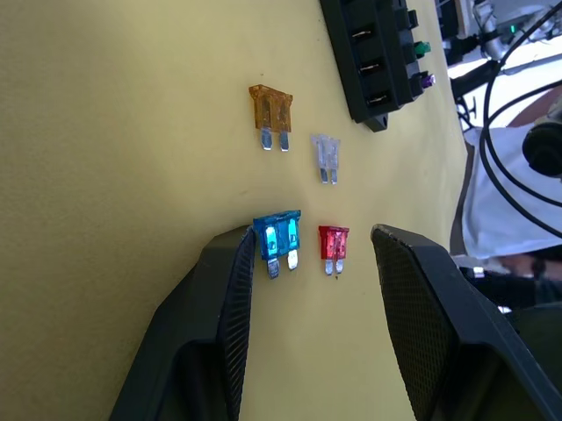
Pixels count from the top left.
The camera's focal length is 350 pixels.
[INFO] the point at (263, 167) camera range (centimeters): 11.5
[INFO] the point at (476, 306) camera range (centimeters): 6.0
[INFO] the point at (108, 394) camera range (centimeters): 6.6
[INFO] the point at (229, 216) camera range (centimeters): 9.8
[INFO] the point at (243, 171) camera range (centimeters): 10.6
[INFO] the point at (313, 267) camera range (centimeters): 12.8
